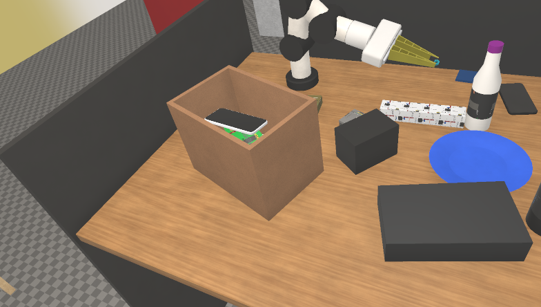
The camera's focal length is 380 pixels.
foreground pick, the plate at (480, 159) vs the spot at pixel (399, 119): the plate at (480, 159)
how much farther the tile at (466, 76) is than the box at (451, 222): 430 millimeters
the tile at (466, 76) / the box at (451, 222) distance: 619 millimeters
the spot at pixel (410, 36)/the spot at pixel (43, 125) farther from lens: the spot at pixel (410, 36)
